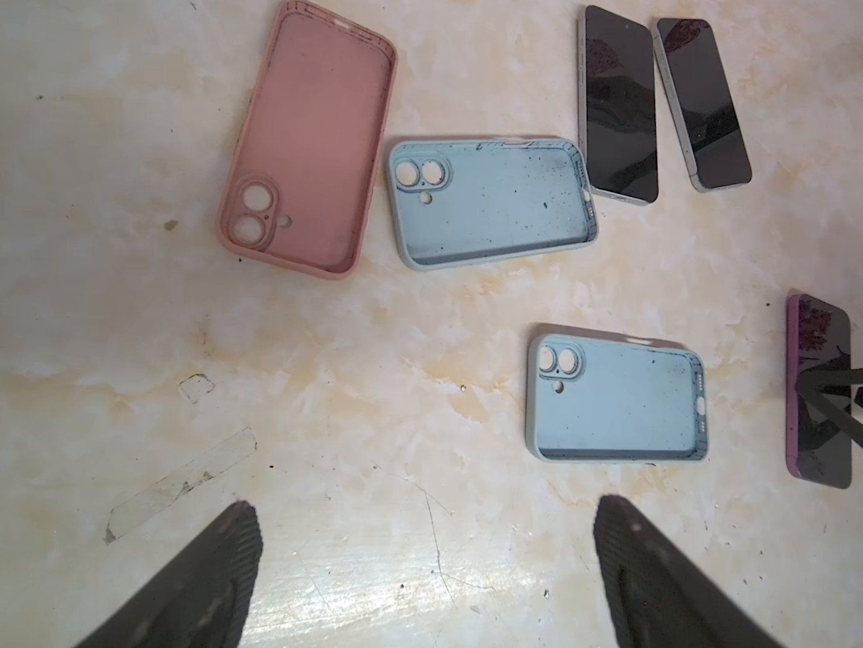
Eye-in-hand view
To drag the phone case at x=293, y=210 away from the centre of the photo, which way should it be pulled, right or left?
[1] right
[2] left
Answer: [2]
To centre the blue case at x=623, y=409 by extending the frame, which side should I extend, left or right?
[1] left
[2] right
Answer: [2]
